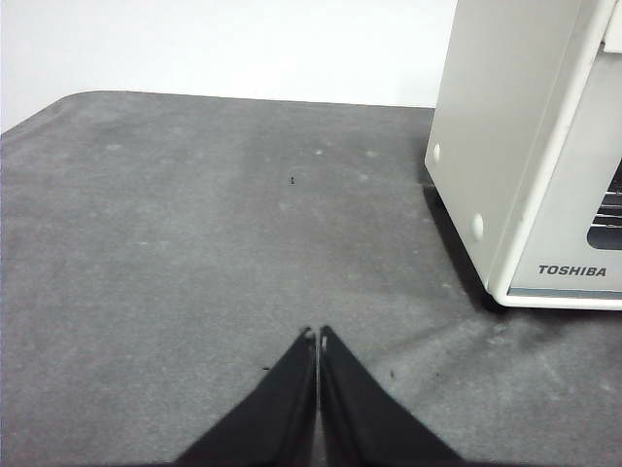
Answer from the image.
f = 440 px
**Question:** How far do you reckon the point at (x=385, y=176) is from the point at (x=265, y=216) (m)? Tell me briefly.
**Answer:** The 3D distance between the point at (x=385, y=176) and the point at (x=265, y=216) comes to 0.153m.

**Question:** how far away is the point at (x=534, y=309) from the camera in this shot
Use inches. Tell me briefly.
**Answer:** The camera sees the point at (x=534, y=309) at a depth of 12.1in.

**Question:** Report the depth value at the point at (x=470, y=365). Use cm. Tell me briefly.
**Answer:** Relative to the camera, the point at (x=470, y=365) sits at a depth of 26.5cm.

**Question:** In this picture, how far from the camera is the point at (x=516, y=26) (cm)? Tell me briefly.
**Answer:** Seen from the camera, the point at (x=516, y=26) lies at a depth of 25.0cm.

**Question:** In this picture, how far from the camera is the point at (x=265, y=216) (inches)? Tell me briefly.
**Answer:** The point at (x=265, y=216) is at a depth of 15.6in.

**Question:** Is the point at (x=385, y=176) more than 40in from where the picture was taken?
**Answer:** no

